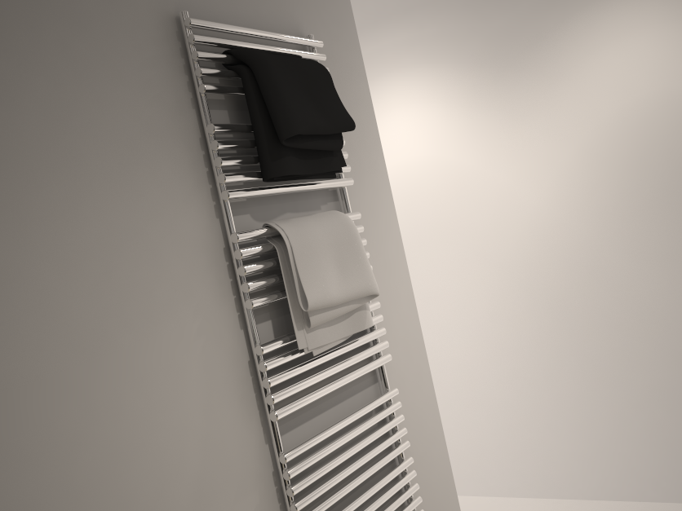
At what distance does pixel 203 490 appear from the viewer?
1.35 meters

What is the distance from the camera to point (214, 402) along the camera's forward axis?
4.61 feet

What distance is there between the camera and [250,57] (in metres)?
1.52

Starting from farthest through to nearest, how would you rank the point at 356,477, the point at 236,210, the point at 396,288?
the point at 396,288 → the point at 356,477 → the point at 236,210

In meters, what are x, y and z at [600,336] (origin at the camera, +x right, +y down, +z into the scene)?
(1.11, 0.35, 3.12)

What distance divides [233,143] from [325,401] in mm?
632

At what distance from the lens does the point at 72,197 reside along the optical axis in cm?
122

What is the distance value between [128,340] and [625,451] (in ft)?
8.36

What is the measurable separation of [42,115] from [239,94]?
1.53 ft

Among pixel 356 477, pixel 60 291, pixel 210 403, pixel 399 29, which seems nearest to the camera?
pixel 60 291

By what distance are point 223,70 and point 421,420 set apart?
1093mm

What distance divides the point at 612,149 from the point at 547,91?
1.21 feet

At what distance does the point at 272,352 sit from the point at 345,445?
1.07ft

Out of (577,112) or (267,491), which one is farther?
(577,112)

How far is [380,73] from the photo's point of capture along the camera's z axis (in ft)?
11.5

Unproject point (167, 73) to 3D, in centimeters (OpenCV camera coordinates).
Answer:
(-35, -36, 144)

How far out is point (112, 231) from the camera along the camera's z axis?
128 centimetres

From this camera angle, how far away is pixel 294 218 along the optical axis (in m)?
1.63

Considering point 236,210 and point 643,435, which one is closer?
point 236,210

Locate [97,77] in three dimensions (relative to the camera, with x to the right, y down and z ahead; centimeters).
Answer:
(-44, -32, 130)

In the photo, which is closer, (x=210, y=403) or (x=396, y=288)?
(x=210, y=403)

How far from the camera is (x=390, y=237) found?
2.04 m

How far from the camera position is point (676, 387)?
2972mm
